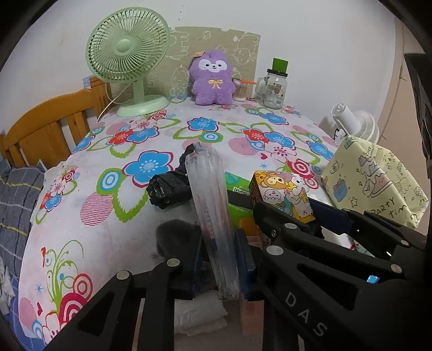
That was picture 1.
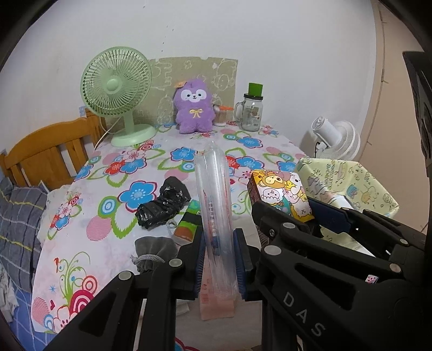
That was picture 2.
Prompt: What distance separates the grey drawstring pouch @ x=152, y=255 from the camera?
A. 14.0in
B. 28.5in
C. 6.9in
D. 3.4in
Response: C. 6.9in

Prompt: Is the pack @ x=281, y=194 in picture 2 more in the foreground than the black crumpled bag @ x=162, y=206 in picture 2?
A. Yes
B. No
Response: A. Yes

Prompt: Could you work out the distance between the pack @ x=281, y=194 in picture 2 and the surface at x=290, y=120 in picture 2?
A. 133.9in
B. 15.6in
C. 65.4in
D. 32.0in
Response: D. 32.0in

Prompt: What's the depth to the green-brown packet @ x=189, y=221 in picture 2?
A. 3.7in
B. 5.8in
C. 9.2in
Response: C. 9.2in

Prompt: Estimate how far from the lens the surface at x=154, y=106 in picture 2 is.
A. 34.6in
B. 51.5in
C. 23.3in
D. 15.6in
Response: C. 23.3in

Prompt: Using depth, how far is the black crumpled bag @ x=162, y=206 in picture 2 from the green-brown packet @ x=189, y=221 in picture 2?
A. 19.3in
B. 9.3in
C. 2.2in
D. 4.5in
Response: C. 2.2in

